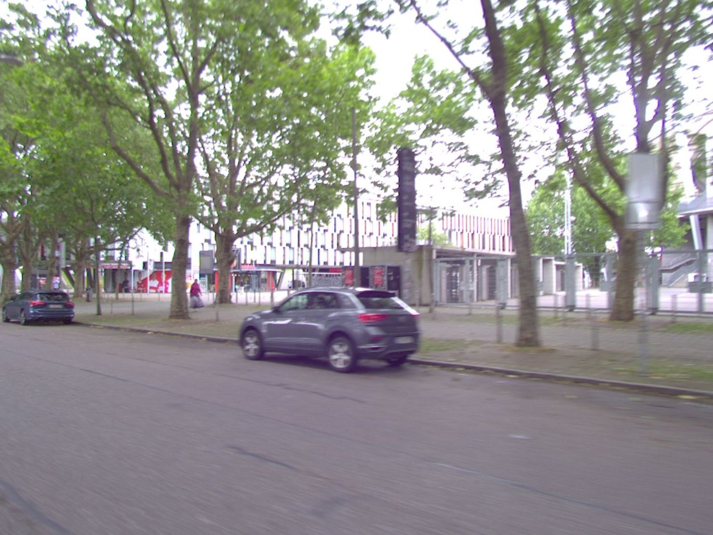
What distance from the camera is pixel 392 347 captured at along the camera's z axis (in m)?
9.03

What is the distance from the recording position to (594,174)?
709 inches

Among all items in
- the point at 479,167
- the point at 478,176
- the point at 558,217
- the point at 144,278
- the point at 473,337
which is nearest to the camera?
the point at 473,337

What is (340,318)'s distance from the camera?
361 inches

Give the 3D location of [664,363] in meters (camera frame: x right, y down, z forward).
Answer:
(5.53, 1.67, 9.14)

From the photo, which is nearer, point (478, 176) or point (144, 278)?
point (478, 176)

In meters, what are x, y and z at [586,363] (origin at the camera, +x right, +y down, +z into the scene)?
(4.20, 1.70, 9.30)

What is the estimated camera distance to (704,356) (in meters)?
9.75

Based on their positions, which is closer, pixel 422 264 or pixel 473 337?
pixel 473 337

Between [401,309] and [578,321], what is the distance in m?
9.32

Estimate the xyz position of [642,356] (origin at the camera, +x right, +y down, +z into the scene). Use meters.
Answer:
(5.60, 1.69, 9.98)

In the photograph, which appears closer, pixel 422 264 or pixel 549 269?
pixel 422 264

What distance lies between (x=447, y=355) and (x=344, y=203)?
21629 mm

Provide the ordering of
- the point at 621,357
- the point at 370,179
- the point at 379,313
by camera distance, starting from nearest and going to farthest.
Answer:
the point at 379,313 < the point at 621,357 < the point at 370,179

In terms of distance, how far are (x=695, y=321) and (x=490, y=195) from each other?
911 centimetres

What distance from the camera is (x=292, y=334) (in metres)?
9.95

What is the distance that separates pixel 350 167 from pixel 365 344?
2017cm

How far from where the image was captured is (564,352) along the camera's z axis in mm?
10251

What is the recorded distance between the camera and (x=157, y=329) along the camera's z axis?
18.1 m

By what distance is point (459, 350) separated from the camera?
11275 mm

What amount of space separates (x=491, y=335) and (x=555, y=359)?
4.26 m

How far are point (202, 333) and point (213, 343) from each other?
6.23ft

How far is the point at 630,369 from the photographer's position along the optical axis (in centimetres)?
866
